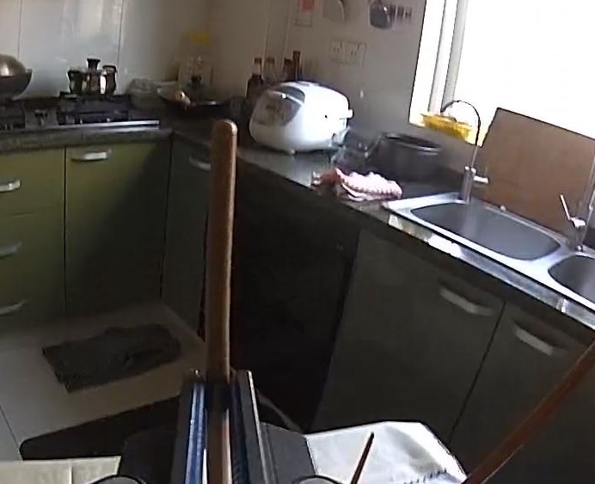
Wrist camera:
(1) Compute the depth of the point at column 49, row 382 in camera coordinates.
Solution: ~1.59 meters
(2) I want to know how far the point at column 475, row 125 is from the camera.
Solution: ~1.64 meters
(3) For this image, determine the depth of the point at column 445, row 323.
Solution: ~1.09 meters
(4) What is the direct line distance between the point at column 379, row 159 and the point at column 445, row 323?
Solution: ~0.68 meters
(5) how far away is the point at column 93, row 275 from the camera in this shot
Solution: ~1.81 meters
